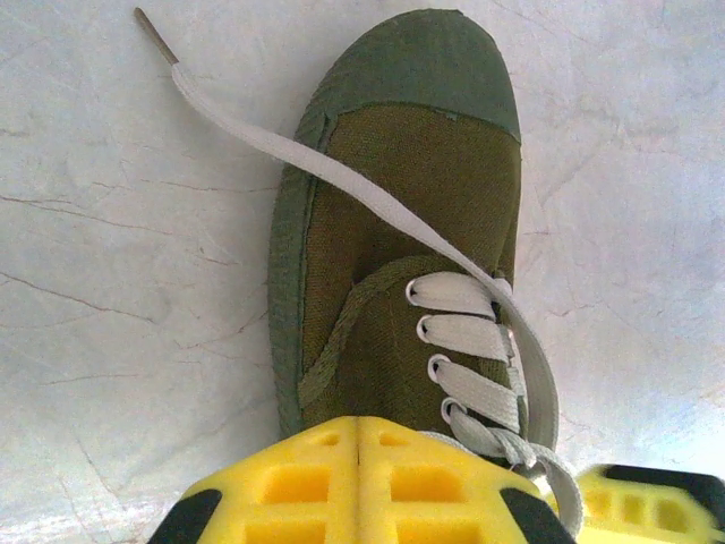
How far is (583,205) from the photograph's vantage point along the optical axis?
27.5 cm

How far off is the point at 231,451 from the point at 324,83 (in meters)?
0.13

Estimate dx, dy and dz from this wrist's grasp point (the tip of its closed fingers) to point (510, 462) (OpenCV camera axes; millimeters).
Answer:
(39, 13, 20)

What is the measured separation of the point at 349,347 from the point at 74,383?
77 millimetres

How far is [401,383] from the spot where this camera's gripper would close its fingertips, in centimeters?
3.4

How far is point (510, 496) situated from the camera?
0.06m

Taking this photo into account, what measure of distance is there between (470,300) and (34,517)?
133mm

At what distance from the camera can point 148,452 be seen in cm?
13.5

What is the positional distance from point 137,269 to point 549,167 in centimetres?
22.0

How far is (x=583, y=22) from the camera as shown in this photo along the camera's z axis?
0.26 m

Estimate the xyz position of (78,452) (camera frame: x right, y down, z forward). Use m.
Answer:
(-0.078, 0.051, 0.124)

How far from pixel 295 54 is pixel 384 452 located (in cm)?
13.6

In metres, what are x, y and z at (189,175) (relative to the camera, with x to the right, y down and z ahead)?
(-0.052, -0.030, 0.137)

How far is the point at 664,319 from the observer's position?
14.20 inches

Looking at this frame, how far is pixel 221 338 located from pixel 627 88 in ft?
1.02

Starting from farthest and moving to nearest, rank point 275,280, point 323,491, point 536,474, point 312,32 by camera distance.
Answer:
point 312,32 → point 275,280 → point 536,474 → point 323,491

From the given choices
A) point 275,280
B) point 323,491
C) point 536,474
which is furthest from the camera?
point 275,280

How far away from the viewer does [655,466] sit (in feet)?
1.21

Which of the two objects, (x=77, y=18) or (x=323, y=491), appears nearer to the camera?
(x=323, y=491)

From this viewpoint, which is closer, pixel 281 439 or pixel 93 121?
pixel 93 121

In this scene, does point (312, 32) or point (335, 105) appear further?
point (312, 32)

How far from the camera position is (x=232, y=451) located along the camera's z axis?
0.15m

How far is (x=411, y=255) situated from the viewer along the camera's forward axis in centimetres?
13.1

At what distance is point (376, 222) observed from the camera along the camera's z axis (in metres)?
0.13

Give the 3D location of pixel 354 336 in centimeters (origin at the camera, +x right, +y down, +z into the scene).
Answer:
(-0.1, 1.8, 12.8)

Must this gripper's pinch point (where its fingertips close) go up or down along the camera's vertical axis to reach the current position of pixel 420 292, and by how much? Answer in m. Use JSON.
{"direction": "up", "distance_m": 0.030}

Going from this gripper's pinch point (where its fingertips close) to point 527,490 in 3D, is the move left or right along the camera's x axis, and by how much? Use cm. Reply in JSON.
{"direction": "right", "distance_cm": 2.4}
